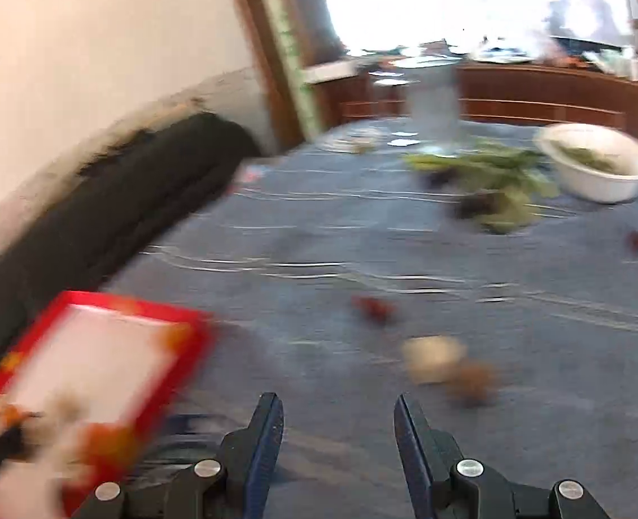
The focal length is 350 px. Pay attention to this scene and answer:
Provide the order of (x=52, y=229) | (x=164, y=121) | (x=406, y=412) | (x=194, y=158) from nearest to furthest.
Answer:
(x=406, y=412), (x=52, y=229), (x=194, y=158), (x=164, y=121)

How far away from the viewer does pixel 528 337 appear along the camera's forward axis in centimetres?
18.8

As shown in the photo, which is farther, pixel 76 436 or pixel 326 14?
pixel 326 14

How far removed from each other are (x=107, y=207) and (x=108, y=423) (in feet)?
3.083

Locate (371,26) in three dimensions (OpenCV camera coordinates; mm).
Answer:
(192, -951, 1164)

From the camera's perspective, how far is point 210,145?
121.5 centimetres

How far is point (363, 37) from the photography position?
3.981ft

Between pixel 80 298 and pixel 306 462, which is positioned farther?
pixel 80 298

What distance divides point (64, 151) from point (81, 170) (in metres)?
0.114

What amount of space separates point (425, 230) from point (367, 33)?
4.130ft

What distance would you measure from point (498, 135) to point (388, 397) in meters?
0.471

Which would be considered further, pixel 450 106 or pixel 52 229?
pixel 52 229

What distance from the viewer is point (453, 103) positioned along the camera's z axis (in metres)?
0.400

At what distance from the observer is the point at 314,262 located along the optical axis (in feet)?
1.054

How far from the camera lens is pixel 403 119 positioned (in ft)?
2.096

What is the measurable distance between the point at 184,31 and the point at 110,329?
1.471 m

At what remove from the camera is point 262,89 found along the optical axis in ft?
5.350

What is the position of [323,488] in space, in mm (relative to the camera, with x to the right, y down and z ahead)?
(1, 115, 149)

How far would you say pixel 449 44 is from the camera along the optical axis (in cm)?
95.5

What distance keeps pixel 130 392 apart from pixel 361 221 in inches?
10.73

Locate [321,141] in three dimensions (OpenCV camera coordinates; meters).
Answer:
(0.003, -0.224, 0.634)

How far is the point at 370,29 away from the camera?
1173 millimetres

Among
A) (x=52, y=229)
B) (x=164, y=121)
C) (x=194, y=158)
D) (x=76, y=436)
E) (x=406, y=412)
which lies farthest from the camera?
(x=164, y=121)
